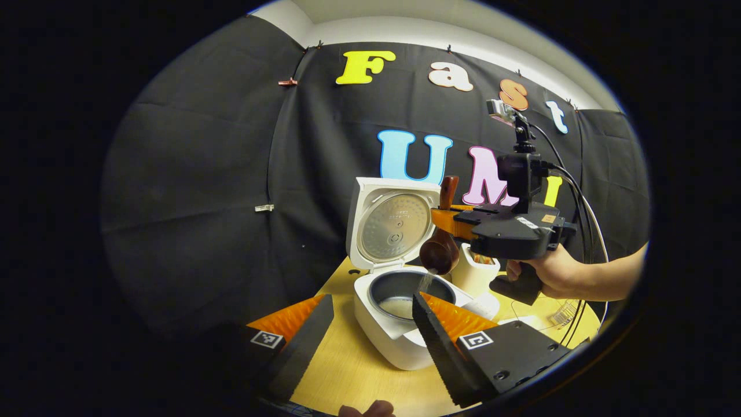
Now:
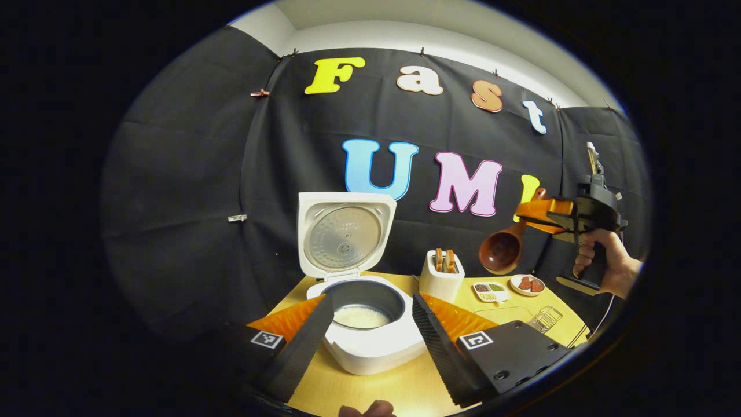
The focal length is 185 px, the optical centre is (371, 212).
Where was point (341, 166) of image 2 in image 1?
[376, 156]
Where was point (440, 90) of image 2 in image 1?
[470, 87]
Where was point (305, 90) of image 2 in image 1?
[337, 80]
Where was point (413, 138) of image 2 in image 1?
[446, 132]
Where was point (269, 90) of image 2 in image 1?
[297, 79]
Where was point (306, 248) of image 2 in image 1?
[359, 237]
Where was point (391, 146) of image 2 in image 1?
[426, 138]
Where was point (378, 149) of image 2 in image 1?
[413, 141]
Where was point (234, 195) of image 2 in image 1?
[261, 184]
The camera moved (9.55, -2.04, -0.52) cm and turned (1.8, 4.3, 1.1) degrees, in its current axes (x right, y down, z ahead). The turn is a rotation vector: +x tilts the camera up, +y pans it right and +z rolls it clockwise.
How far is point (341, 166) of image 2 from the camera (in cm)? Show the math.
Match in image 1: (376, 156)
Lens distortion: too large to triangulate
Depth ≈ 80.8 cm
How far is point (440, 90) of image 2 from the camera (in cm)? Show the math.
Match in image 1: (470, 87)
Lens distortion: too large to triangulate
Depth ≈ 71.3 cm
